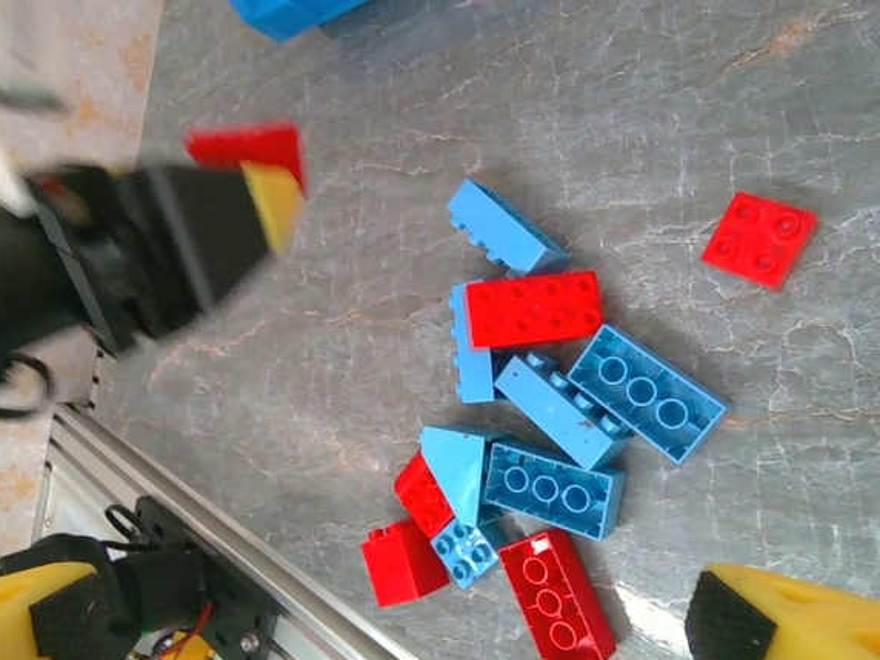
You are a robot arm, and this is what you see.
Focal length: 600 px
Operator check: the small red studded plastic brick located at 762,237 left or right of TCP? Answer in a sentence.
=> To line up with the small red studded plastic brick located at 762,237, the gripper must shift right.
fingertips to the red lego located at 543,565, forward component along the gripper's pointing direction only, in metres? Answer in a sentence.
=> In the gripper's forward direction, the gap from the tips to the red lego located at 543,565 measures 0.155 metres.
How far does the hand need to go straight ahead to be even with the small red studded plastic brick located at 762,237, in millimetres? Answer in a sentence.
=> Depth-wise, along the approach, the small red studded plastic brick located at 762,237 lies in front of the fingers by 175 millimetres.
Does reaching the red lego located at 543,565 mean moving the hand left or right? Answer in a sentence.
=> The lateral correction needed for the red lego located at 543,565 is to the right.
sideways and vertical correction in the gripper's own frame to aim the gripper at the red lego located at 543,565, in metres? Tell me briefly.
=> Move 0.074 metres to the right and 0.147 metres down.
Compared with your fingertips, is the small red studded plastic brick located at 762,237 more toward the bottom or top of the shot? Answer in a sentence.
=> The small red studded plastic brick located at 762,237 is nearer the top of the shot than the fingertips.
